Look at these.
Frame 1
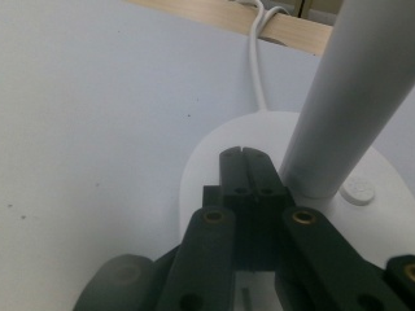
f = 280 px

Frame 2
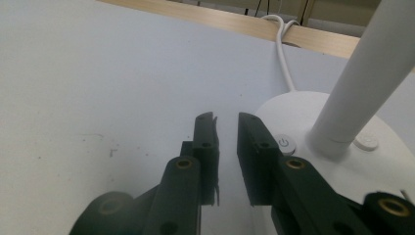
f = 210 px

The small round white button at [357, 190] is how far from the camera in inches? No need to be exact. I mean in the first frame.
4 in
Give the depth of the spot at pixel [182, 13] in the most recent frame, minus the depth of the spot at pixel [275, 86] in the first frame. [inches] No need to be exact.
7 in
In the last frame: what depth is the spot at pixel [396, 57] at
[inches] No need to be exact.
3 in
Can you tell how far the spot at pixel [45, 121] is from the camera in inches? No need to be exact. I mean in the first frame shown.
7 in
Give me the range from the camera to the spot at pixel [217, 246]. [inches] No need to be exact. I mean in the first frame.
2 in
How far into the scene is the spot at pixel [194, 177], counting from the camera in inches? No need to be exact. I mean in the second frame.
3 in
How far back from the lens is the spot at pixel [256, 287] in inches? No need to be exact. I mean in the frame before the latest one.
3 in
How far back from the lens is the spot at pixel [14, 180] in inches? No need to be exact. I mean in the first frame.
6 in
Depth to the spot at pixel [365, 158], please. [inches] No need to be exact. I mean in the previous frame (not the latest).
5 in
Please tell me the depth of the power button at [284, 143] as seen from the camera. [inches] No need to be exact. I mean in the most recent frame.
5 in
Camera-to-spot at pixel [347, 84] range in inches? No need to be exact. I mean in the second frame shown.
4 in
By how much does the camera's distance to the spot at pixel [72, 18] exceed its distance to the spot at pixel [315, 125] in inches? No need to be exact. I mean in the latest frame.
9 in
